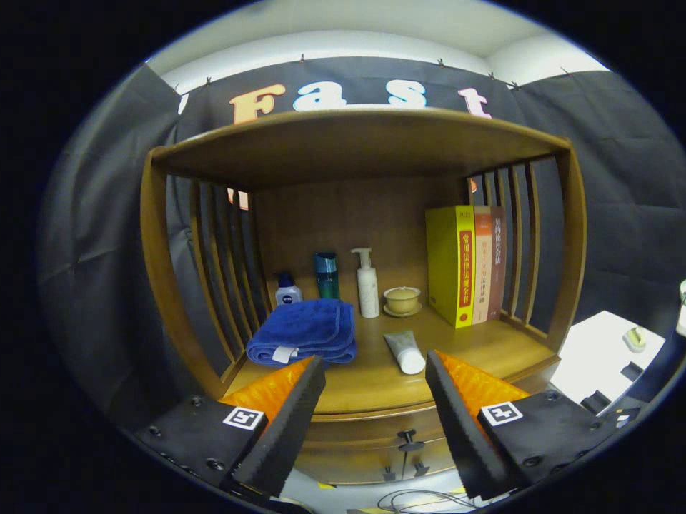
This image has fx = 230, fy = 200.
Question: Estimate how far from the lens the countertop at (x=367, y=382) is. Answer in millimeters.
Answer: Approx. 318 millimeters.

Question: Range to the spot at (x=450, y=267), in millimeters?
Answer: Approx. 451 millimeters.

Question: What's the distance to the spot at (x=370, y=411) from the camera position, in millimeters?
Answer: Approx. 254 millimeters.

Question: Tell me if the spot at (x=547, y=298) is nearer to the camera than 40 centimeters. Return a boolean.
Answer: False

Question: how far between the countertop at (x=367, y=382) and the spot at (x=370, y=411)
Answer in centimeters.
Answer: Approx. 6.6 centimeters.

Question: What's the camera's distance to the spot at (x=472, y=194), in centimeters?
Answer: Approx. 53.0 centimeters.

